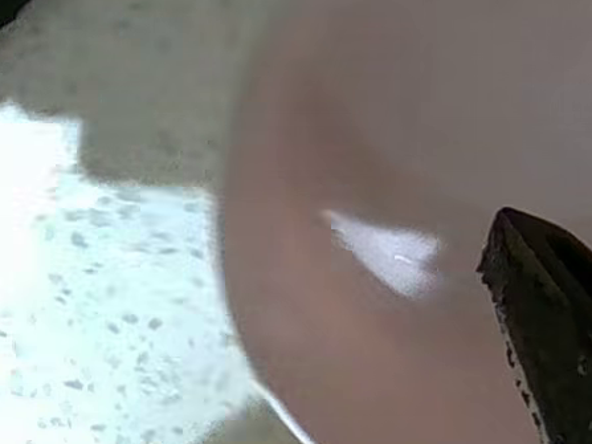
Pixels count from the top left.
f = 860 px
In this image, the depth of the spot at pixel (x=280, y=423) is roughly 193 mm.
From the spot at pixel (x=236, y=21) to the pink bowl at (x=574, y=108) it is 62 mm.
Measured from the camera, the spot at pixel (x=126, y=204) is 172 mm away.
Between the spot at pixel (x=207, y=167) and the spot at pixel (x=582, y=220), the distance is 71 mm.
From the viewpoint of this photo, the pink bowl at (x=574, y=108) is 169 mm away.
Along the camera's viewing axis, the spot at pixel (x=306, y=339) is 182 mm out.
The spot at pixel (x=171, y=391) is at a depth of 187 mm.
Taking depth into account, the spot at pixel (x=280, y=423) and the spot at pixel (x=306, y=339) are 24 mm apart.
